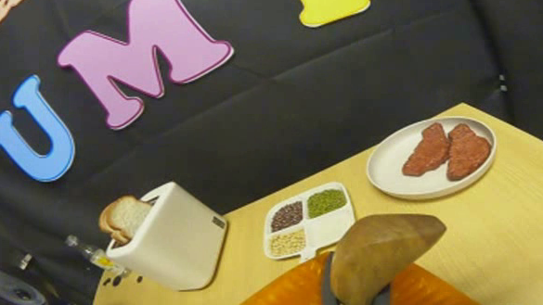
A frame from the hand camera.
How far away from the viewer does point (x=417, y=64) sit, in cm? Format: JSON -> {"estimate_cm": 51.2}
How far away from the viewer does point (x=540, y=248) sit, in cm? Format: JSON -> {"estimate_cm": 15.0}
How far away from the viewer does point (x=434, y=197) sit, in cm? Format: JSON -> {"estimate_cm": 29.6}
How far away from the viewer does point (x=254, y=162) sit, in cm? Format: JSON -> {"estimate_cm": 61.1}
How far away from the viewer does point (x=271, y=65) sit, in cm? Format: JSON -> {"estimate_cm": 51.3}
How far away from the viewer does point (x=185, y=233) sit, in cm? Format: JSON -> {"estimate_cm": 43.8}
